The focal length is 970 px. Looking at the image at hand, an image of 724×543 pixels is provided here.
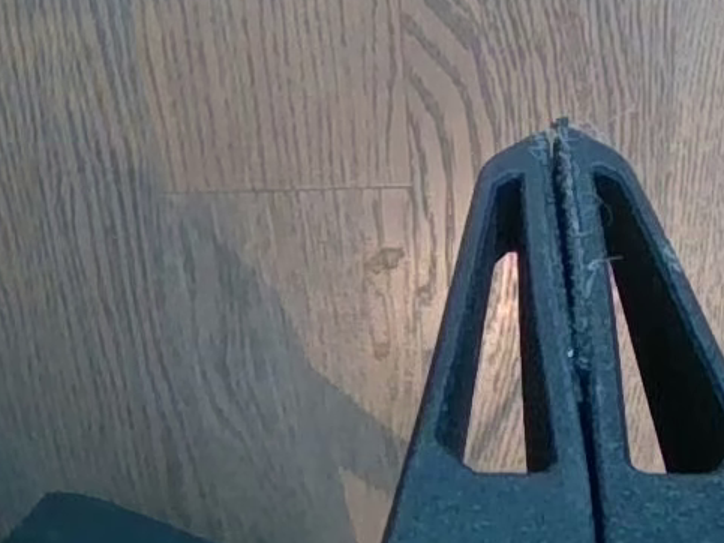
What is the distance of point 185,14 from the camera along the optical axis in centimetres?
45.0

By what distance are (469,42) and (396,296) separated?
0.457ft

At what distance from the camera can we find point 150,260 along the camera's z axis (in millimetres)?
513

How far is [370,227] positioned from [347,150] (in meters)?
0.042

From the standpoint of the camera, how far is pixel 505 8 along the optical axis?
1.399ft

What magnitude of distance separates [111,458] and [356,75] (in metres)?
0.271

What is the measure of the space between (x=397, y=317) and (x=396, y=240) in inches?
1.77

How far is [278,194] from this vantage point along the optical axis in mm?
486

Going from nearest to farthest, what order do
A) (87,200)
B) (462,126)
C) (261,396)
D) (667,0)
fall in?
(667,0) < (462,126) < (87,200) < (261,396)

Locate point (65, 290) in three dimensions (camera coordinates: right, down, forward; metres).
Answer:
(-0.154, 0.009, 0.529)

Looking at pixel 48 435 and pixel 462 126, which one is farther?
pixel 48 435

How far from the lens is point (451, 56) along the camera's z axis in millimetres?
441

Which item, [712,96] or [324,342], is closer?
[712,96]

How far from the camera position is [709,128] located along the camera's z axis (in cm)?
43.5

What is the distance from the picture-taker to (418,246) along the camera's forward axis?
48.8 cm

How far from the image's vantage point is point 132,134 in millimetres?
482

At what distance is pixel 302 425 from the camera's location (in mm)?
549

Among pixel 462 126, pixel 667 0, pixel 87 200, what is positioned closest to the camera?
pixel 667 0

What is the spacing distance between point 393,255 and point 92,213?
0.154 meters

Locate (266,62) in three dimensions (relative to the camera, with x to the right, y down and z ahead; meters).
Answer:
(-0.044, -0.098, 0.455)

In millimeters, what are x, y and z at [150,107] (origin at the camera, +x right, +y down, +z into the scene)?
(-100, -79, 474)

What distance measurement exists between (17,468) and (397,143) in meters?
0.303

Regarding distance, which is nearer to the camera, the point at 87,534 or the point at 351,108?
the point at 351,108
